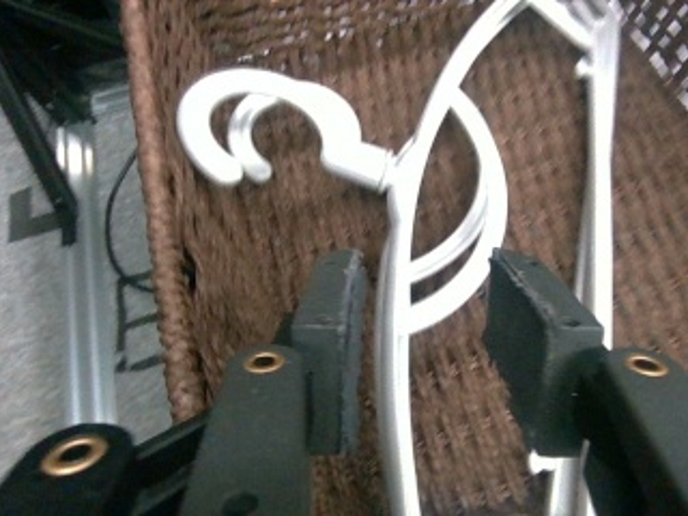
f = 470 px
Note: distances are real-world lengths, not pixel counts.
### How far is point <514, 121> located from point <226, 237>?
Best guess: 17.4 cm.

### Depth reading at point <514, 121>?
It's roughly 25.9 cm from the lens.

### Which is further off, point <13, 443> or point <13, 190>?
Probably point <13, 190>.

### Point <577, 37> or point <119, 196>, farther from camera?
My answer is point <119, 196>.

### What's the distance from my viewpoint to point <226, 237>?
About 19.0 cm.

